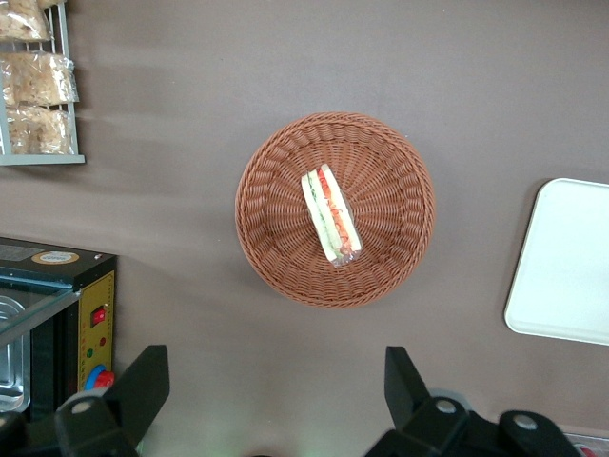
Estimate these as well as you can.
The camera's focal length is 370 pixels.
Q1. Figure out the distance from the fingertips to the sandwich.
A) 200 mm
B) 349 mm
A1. B

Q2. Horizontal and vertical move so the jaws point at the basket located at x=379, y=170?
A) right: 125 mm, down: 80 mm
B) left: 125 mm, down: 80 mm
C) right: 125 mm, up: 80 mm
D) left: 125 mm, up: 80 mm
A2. C

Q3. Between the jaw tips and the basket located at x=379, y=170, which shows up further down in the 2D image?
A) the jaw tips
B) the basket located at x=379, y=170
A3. A

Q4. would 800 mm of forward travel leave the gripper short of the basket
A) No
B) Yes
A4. A

